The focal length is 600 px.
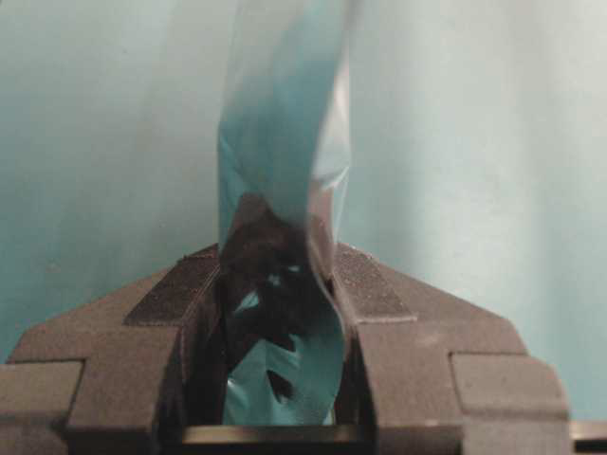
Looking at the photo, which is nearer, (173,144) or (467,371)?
(467,371)

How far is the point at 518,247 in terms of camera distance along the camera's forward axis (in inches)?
7.75

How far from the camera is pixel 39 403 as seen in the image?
0.268 feet

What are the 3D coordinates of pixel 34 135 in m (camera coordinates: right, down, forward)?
(-0.080, -0.028, 0.188)

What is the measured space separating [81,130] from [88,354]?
0.383 ft

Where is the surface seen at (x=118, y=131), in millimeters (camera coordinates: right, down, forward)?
(-55, -29, 190)

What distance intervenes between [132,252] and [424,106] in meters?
0.110

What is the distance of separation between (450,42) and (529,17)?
34mm

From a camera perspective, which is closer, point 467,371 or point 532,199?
point 467,371

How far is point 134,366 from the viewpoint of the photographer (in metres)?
0.087

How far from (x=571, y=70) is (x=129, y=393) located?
0.200 meters

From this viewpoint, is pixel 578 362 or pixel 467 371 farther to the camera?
pixel 578 362

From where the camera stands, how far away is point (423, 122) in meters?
0.208

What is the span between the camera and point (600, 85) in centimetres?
22.0

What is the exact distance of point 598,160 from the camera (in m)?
0.210

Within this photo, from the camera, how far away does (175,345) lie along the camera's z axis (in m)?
0.094

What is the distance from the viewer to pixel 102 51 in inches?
7.83
